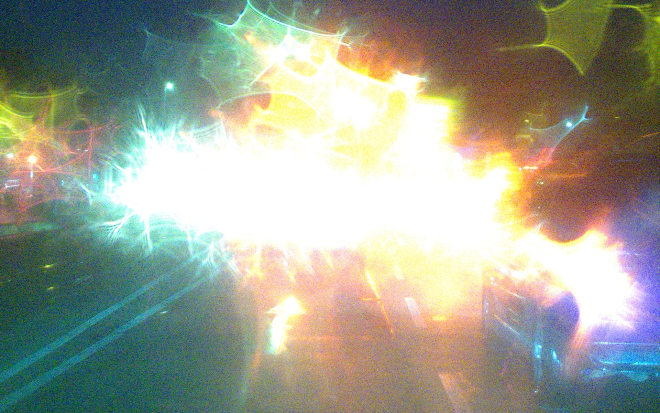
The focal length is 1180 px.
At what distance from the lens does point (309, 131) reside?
4738 cm

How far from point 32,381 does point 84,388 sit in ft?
2.44

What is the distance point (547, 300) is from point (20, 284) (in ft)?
35.8

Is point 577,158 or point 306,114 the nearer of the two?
point 577,158

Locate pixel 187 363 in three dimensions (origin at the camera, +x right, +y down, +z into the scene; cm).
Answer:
(-118, 134, 989)

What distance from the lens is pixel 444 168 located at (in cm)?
7329

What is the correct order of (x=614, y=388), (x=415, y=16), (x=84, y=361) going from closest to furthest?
(x=614, y=388)
(x=84, y=361)
(x=415, y=16)

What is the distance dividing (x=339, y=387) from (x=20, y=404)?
2.29 meters

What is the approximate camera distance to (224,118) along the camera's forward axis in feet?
154

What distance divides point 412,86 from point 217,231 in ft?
119

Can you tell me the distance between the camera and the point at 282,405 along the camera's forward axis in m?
8.03

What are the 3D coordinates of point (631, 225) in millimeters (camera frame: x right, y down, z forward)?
(1739, 130, 6746)

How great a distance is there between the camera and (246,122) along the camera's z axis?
155 ft

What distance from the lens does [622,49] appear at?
677 cm

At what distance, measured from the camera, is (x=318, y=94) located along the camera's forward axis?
155ft

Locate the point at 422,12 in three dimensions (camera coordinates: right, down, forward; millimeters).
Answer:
(5842, -11598, 72541)

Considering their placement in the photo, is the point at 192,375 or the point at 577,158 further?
the point at 192,375

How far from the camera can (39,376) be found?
29.5ft

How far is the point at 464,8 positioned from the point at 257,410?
217 ft

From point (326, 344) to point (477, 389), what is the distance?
229cm

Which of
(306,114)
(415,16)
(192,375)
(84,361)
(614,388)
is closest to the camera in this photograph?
(614,388)

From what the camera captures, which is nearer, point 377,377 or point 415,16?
point 377,377

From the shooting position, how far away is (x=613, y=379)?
6.73m
